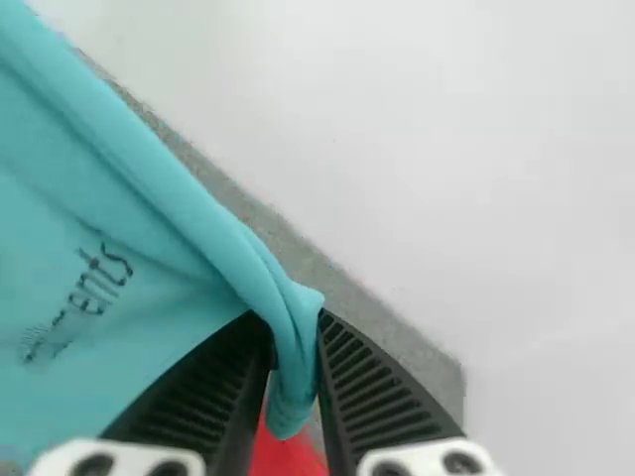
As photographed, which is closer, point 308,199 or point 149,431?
point 149,431

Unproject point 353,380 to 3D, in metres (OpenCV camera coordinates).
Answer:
(0.006, 0.031, 0.098)

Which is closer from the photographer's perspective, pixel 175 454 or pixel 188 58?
pixel 175 454

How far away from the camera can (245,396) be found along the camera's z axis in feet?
0.31

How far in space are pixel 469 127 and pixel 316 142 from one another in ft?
0.57

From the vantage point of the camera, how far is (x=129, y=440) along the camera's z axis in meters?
0.08

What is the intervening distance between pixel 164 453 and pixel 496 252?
0.56 meters

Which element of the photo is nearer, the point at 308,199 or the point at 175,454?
the point at 175,454

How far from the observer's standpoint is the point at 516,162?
49.6cm

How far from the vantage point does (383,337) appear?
621 millimetres

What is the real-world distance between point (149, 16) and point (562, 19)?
409 mm

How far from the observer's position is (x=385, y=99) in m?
0.48

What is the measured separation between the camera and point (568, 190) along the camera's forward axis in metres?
0.51

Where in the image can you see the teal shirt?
(120, 249)

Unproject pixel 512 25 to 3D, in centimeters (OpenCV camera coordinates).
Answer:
(17.0, -19.6, 41.3)

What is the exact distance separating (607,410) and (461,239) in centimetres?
27.3

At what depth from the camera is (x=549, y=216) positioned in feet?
1.74

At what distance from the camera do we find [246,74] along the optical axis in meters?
0.50
